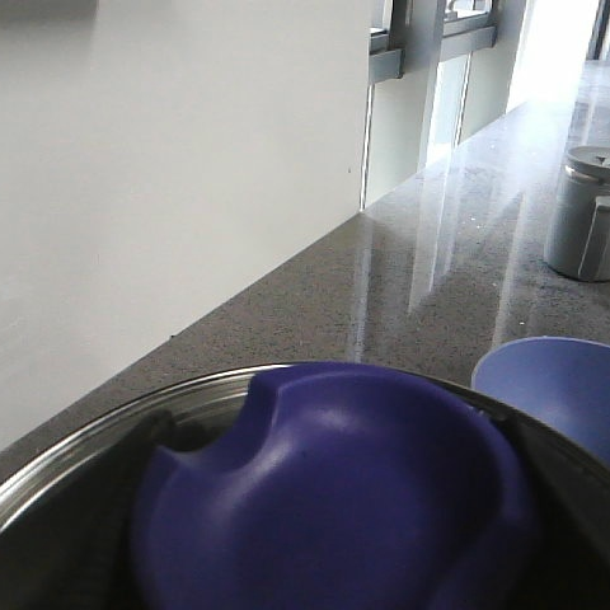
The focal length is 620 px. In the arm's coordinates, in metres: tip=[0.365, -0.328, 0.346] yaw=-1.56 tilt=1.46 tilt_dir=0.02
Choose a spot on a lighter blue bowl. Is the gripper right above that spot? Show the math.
Lighter blue bowl: pixel (609, 399)
Spot straight below the gripper: (332, 457)
Error right in the picture ~ 0.199 m
Error up in the picture ~ 0.270 m
Picture right, in the arm's axes = (cos(yaw), sin(yaw)) = (cos(-1.56), sin(-1.56)) = (0.011, -1.000)
Picture up, in the arm's axes = (-sin(yaw), cos(yaw)) = (1.000, 0.011)
Move = error right * picture right + error up * picture up = 0.199 * (0.011, -1.000) + 0.270 * (1.000, 0.011) = (0.272, -0.196) m
New position = tip + move = (0.365, -0.328) + (0.272, -0.196) = (0.637, -0.524) m
Distance to move = sqrt(0.272**2 + (-0.196)**2) = 0.335 m
Lined up (within 0.02 m)? 0.335 >= 0.02, so no
